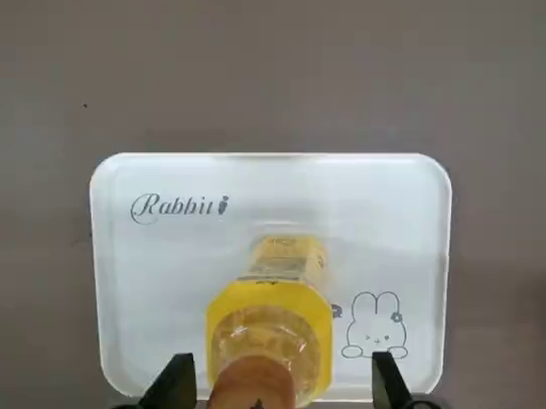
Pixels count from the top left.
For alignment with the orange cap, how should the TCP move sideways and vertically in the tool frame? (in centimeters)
1.0 centimetres left and 0.3 centimetres down
